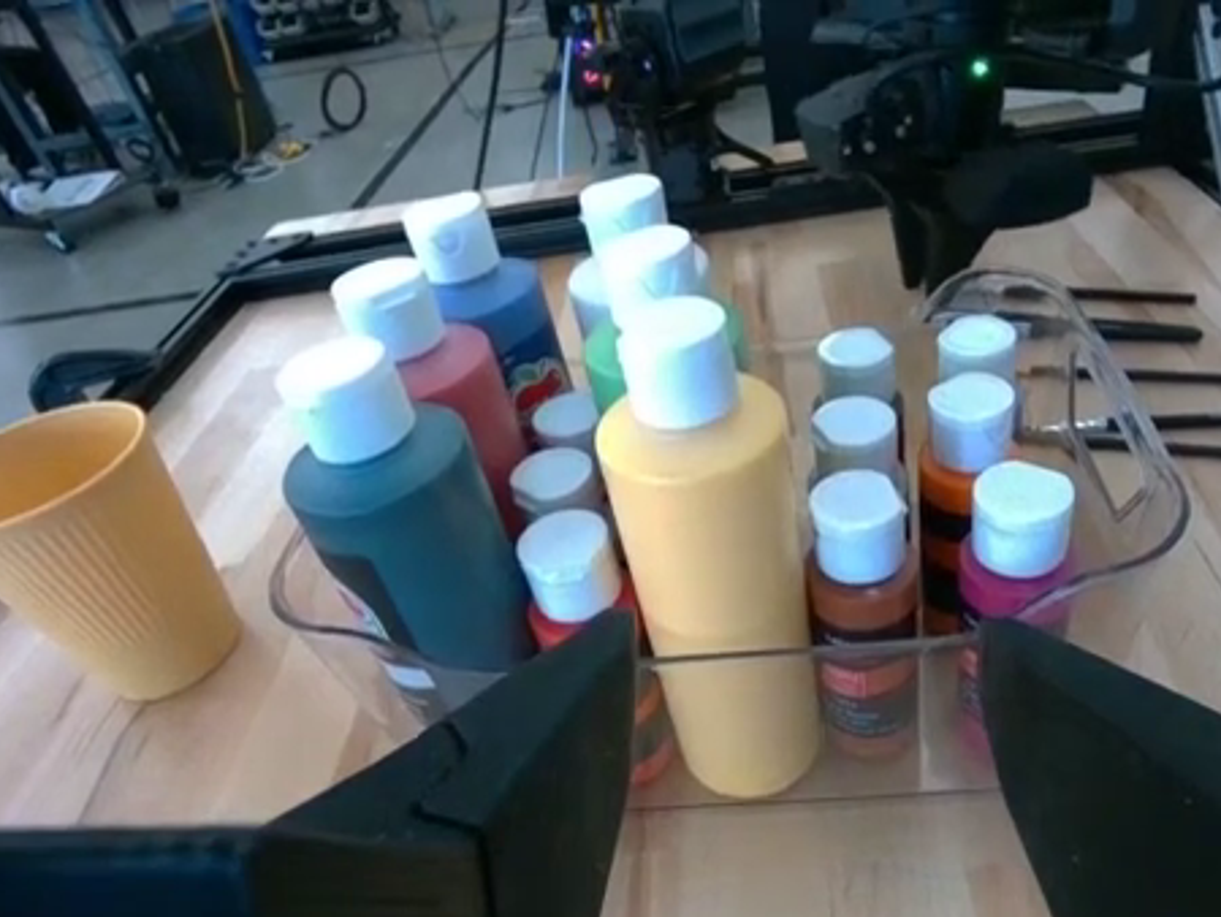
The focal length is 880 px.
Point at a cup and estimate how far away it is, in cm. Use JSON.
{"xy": [50, 505], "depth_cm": 29.7}
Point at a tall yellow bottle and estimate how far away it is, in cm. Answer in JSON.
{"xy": [695, 432], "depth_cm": 21.1}
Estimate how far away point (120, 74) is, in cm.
345.4
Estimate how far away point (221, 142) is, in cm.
371.5
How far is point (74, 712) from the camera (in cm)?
36.8
